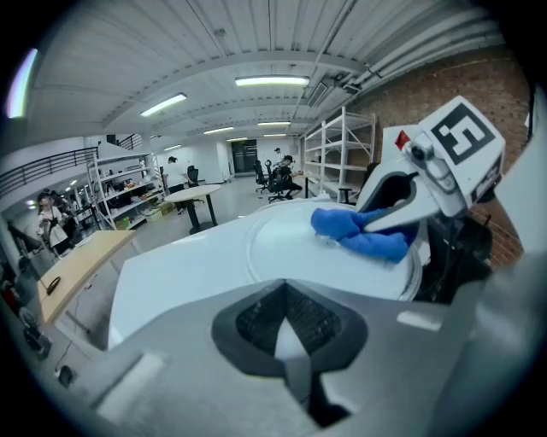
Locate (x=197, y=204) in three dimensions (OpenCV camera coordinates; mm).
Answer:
(-2667, -403, 3764)

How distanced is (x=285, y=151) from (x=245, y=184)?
89.64 inches

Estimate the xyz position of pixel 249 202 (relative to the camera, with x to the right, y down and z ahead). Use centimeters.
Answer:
(-83.8, -39.8, 355.7)

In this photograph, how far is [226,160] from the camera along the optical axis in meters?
5.429

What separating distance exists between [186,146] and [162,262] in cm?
733.4

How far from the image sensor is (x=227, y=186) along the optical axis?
544.8 centimetres

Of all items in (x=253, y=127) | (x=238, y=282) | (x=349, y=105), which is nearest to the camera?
(x=238, y=282)

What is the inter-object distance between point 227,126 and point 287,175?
3722 mm

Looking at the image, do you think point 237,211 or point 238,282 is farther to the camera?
point 237,211

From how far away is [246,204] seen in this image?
3449 mm

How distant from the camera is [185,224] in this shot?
2.477m

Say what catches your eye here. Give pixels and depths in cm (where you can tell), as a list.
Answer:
- plate [299, 248]
- cloth [359, 235]: 15.1 cm

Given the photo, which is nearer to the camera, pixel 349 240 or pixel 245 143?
pixel 349 240

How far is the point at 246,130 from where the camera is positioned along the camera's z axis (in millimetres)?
4844

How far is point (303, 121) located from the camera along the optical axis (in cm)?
440.8

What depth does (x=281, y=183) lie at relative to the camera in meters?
3.036

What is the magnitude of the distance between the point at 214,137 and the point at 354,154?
221.48 inches

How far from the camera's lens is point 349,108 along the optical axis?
215.2cm
